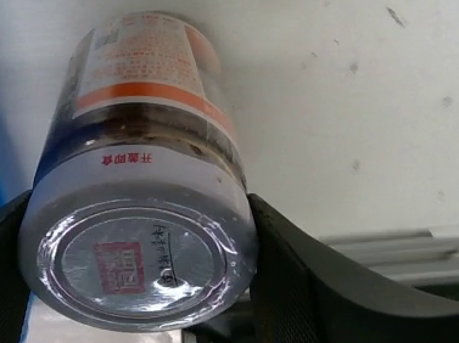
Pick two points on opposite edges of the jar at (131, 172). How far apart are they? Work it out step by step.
Physical span ≈ 5.3 cm
Edges: (37, 172), (242, 172)
Span in the image = 242 − 37 = 205 px
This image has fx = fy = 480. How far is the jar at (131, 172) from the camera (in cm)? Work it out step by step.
Depth = focal length × physical span / span in the image = 480 × 5.3 / 205 = 12.4 cm
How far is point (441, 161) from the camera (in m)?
0.240
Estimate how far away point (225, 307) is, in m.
0.127
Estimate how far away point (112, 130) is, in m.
0.116
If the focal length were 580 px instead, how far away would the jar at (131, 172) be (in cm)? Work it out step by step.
Depth = focal length × physical span / span in the image = 580 × 5.3 / 205 = 15.0 cm
